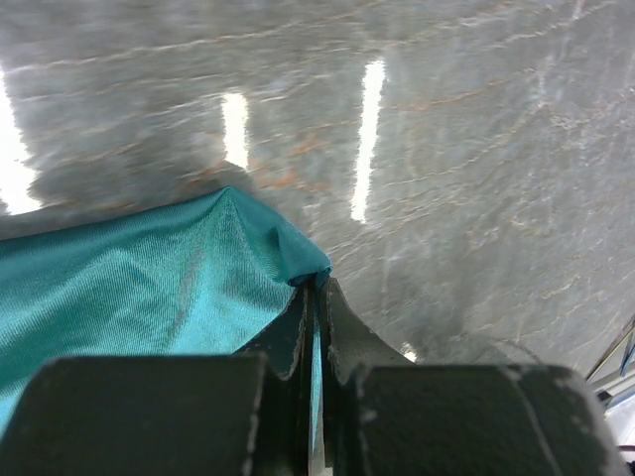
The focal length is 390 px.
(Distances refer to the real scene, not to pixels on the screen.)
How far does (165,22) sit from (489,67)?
0.146 meters

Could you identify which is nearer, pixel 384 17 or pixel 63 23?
pixel 63 23

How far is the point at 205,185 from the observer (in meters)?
0.148

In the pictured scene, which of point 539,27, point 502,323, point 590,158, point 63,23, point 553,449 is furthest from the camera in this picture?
point 502,323

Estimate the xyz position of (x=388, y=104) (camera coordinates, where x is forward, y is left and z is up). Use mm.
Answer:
(169, -28, 59)

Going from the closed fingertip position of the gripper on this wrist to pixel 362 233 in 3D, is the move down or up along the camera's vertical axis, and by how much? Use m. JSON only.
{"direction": "up", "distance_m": 0.022}

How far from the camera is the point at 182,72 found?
0.419ft

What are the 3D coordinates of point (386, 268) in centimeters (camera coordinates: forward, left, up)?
(21.4, -3.5, -1.6)

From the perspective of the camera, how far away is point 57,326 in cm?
14.3

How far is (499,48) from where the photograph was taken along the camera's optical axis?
18.2 centimetres

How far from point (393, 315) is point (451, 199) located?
0.252 ft

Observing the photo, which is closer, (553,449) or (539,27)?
(553,449)

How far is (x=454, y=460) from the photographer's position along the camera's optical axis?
0.094 ft

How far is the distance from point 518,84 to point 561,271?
17.7 cm

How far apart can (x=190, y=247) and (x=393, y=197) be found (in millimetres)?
99

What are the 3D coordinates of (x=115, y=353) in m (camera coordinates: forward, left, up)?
(0.163, 0.088, -0.048)

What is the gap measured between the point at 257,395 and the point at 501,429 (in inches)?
0.78

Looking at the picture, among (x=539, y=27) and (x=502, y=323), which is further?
(x=502, y=323)

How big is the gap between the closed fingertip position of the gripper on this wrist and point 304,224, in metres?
0.038

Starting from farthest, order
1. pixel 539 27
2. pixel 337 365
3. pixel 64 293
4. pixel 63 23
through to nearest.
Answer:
pixel 539 27
pixel 64 293
pixel 63 23
pixel 337 365

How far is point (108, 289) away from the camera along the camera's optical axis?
0.480 feet

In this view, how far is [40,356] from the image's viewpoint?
14.5 centimetres

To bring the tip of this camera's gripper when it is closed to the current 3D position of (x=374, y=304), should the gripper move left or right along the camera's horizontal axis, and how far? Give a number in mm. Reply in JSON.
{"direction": "right", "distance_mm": 31}

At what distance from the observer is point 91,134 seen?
124 millimetres

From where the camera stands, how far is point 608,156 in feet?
0.873

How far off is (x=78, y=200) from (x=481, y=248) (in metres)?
0.217

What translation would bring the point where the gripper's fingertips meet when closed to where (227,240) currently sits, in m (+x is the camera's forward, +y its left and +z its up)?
(0.012, 0.038, 0.018)
